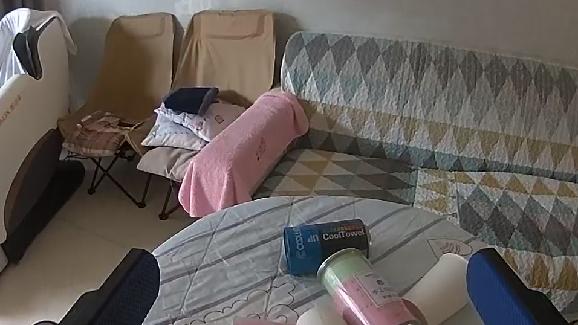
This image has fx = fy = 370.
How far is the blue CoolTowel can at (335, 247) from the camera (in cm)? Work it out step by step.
True span ~ 11.5 cm
Endpoints: (283, 253), (369, 244)
Apparent span = sqrt((369 - 283)**2 + (253 - 244)**2) = 86 px
Distance = focal length * true span / apparent span = 370 * 11.5 / 86 = 49.5 cm
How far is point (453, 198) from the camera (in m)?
1.22
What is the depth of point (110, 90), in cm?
191.0
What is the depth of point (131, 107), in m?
1.89
